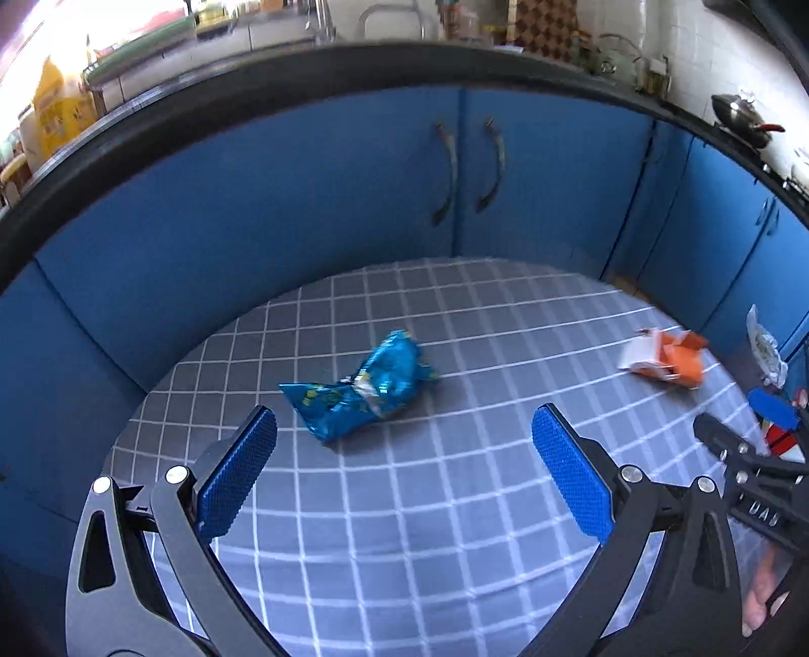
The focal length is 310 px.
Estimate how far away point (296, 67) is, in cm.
13.8
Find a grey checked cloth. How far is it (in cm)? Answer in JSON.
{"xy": [428, 534], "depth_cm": 12.9}
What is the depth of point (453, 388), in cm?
18.2
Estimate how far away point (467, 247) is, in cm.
35.6
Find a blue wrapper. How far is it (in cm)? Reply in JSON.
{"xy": [383, 386], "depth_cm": 15.7}
